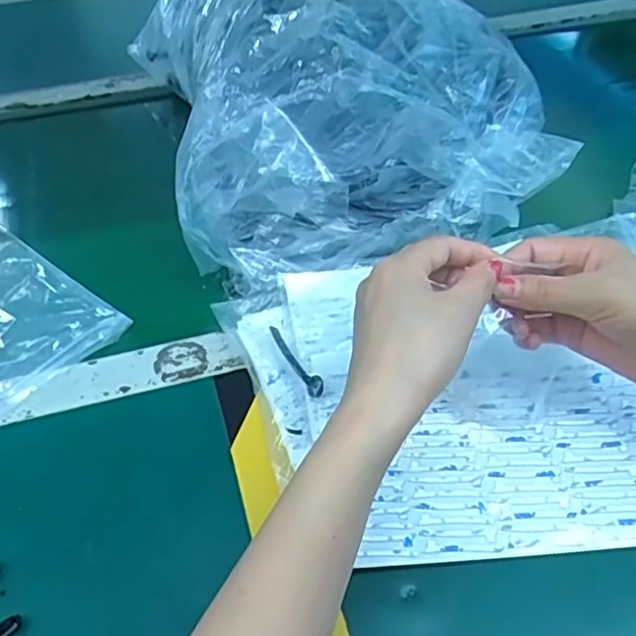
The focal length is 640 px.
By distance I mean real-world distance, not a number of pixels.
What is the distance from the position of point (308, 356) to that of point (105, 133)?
46.5 cm

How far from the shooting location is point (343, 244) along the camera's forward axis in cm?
51.2

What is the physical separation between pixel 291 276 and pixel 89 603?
10.55 inches

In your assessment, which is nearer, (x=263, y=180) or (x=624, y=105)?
(x=263, y=180)

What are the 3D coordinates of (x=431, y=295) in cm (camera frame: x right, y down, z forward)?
(5.7, -1.1, 32.2)

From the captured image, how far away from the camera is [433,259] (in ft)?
1.13

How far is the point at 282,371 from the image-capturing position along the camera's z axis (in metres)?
0.45

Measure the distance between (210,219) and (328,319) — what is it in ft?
0.40

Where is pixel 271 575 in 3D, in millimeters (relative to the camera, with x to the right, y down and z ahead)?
(-20, 110, 271)

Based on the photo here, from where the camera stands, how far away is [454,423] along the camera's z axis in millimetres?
423

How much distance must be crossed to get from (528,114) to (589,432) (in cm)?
27.4

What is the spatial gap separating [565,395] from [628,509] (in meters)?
0.08

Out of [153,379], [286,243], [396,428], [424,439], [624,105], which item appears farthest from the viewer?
[624,105]

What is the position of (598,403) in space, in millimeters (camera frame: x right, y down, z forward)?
(186, 57, 434)

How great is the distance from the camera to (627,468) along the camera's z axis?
0.41m

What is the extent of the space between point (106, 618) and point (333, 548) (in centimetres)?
15.5

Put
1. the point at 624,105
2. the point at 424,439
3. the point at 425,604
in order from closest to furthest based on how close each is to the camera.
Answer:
the point at 425,604, the point at 424,439, the point at 624,105

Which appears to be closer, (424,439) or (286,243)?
(424,439)

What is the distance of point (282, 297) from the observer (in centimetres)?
49.5

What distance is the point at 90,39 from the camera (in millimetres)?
975

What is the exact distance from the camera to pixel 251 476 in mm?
408

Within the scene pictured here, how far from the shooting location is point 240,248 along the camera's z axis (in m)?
0.49

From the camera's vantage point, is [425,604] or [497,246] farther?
[497,246]
